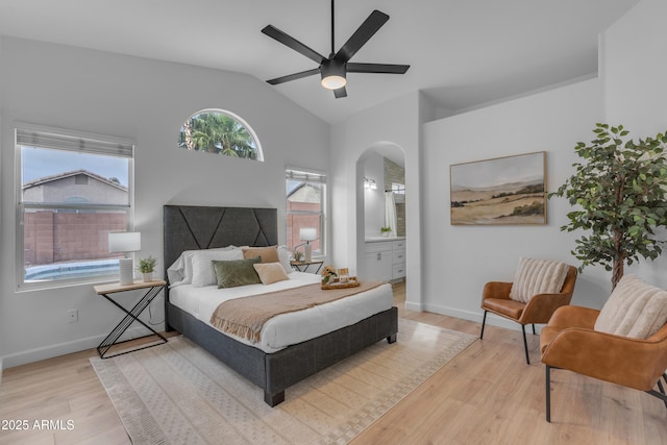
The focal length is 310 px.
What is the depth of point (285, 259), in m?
4.23
